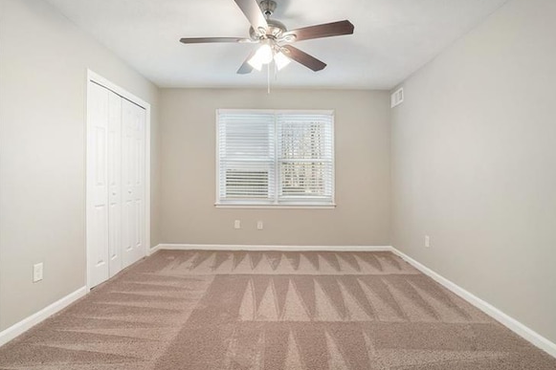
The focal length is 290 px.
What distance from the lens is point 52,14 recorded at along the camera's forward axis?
94.1 inches

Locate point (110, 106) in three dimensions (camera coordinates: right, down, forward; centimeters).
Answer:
(-184, -86, 323)

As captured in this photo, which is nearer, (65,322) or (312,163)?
(65,322)

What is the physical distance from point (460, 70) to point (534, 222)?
1.58 meters

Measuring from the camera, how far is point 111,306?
2.49 m

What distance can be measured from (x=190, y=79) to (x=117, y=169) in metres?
1.62

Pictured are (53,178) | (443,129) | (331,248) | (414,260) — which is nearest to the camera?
(53,178)

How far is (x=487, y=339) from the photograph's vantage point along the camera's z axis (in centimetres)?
195

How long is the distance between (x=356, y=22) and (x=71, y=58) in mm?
2531

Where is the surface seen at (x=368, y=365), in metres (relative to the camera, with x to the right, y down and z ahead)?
(0.53, 1.06, 1.68)

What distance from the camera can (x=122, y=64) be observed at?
342 cm

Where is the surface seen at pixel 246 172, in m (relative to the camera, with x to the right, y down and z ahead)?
(-0.49, -0.19, 4.54)

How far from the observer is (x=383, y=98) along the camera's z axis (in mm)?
4498

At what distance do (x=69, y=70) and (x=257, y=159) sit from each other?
255cm

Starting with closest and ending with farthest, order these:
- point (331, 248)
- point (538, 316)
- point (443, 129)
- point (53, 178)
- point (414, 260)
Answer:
point (538, 316), point (53, 178), point (443, 129), point (414, 260), point (331, 248)

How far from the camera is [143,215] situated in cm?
404

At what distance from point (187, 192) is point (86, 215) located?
179 centimetres

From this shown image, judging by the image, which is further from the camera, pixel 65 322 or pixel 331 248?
pixel 331 248

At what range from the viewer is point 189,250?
443 cm

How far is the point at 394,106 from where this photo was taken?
4.32m

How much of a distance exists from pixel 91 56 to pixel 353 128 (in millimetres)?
3437

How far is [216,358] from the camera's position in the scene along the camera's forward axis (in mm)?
1748

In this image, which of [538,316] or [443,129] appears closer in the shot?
[538,316]
